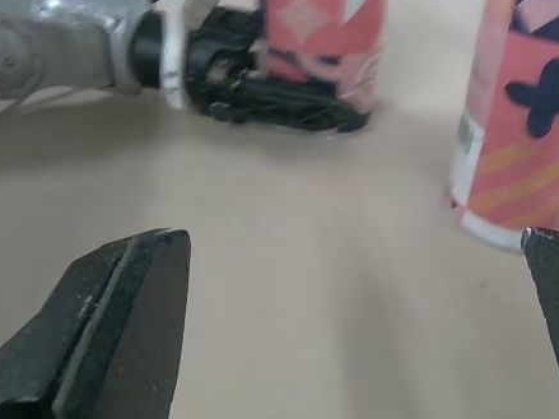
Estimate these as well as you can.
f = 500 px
**Could you check which is nearer to the camera, the spot at pixel x=518, y=13 or the spot at pixel x=276, y=9?**
the spot at pixel x=518, y=13

**Guess how far the spot at pixel x=338, y=96 is from the lens. Answer in mm.**
286 mm

**How far does the spot at pixel x=390, y=321 lie from the point of view of this shot, in mm?**
197 mm

